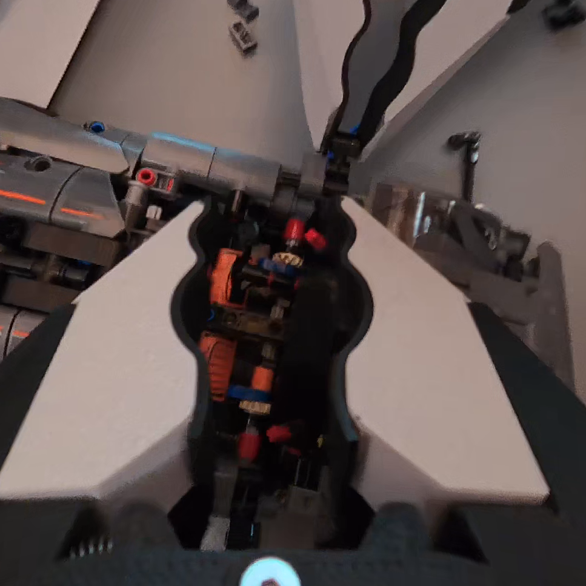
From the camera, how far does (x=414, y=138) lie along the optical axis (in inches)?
9.23

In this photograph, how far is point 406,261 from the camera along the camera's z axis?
0.347ft

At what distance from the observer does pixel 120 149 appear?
0.539 ft

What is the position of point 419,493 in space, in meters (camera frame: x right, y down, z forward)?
(0.016, 0.025, 0.067)

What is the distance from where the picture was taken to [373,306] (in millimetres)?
94

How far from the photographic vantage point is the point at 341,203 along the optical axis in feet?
0.410

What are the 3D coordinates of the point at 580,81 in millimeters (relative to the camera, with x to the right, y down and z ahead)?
(148, -111, 249)

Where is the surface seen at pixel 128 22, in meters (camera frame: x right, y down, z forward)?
(-0.082, -0.136, 0.228)

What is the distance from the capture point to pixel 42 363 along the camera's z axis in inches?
3.15

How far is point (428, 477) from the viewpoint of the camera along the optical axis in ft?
0.218

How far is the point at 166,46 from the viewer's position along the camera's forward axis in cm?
22.9

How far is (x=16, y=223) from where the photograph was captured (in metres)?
0.137
